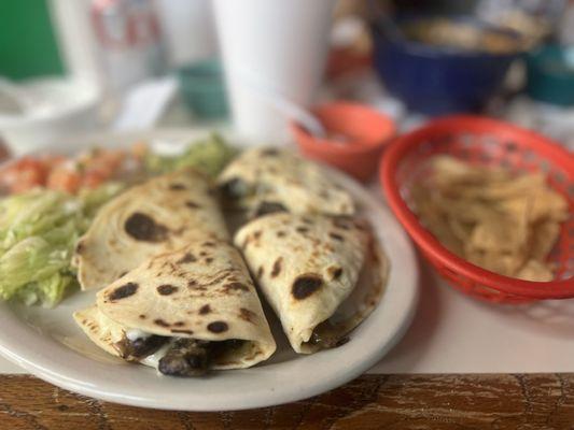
What's the distance from my viewpoint to the blue plastic bowl at (437,71)? 66.8 centimetres, roughly.
Checking: how far is the red plastic container at (357,134) from my camera right now? Around 67.7 centimetres.
How far is the folded flour tortilla at (182,313) from me, looking through this camera? Roughly 44.4 centimetres from the viewpoint.
Would pixel (321,31) be farther from the viewpoint than pixel (253,323)? yes
Tell me the distance between the camera and pixel (201,289). The camera is 46.0 centimetres from pixel (201,289).
Distance of pixel (129,147) from camera < 40 centimetres? no
